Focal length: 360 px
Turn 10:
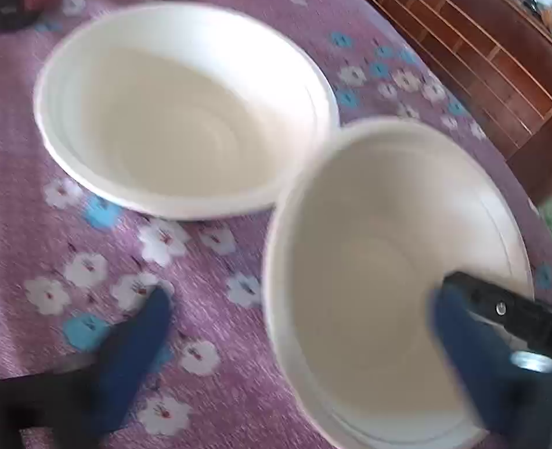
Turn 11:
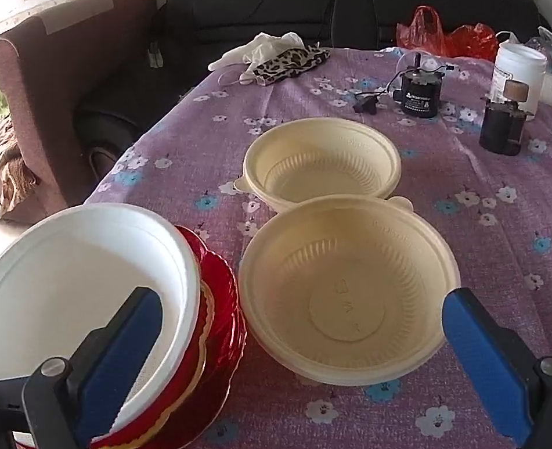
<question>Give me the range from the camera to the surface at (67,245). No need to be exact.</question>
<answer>0.21 metres</answer>
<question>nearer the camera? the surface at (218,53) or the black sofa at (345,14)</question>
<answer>The black sofa at (345,14)</answer>
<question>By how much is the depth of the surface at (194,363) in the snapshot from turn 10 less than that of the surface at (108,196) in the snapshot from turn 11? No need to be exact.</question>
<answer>0.22 metres</answer>
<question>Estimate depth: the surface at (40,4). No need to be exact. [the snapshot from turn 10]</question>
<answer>0.21 metres</answer>
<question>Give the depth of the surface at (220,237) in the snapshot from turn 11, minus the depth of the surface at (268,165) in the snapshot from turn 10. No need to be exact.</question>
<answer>0.13 metres</answer>
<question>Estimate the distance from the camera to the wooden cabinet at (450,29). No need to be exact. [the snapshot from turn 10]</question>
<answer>0.76 metres</answer>
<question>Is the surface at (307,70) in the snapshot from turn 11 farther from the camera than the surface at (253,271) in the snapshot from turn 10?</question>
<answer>Yes</answer>
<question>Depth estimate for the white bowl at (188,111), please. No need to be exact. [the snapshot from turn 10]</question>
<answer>0.21 metres</answer>
